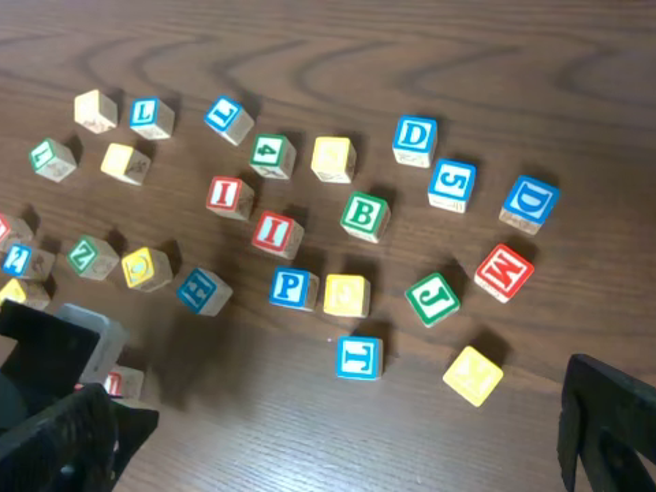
Pixel (129, 175) sits seventeen inches from the camera.
Pixel (362, 325) sits fourteen inches from the camera.
Pixel (487, 291) sits fourteen inches from the camera.
Pixel (10, 241) sits eighteen inches from the camera.
Pixel (204, 446) sits fifteen inches from the camera.
Pixel (606, 327) sits thirteen inches from the camera.
